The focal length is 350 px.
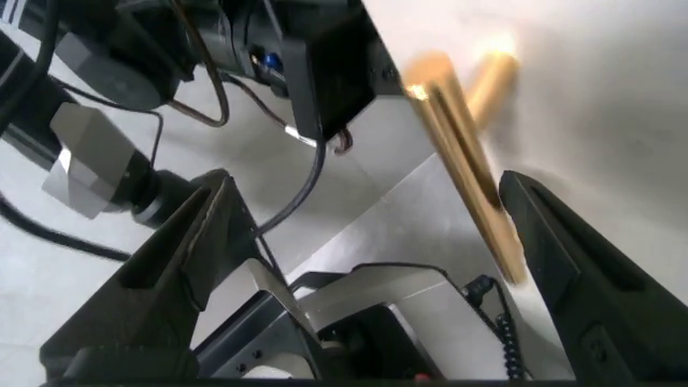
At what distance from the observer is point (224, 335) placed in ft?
1.363

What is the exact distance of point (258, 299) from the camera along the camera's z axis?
0.420 metres

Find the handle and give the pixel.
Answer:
(462, 151)

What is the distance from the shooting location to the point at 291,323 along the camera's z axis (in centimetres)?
43.3

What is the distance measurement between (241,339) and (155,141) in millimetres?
454

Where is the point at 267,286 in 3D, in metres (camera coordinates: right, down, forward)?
(-0.092, 0.113, 0.433)

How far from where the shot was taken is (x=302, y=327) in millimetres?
442

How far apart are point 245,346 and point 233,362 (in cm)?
2.2

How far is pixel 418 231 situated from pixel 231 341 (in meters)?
0.725

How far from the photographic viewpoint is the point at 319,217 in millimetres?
1090

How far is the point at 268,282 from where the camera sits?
0.444 metres

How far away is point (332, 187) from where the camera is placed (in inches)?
40.32

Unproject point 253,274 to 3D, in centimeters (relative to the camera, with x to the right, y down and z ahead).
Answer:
(-11.0, 9.9, 43.5)

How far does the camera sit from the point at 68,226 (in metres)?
0.725
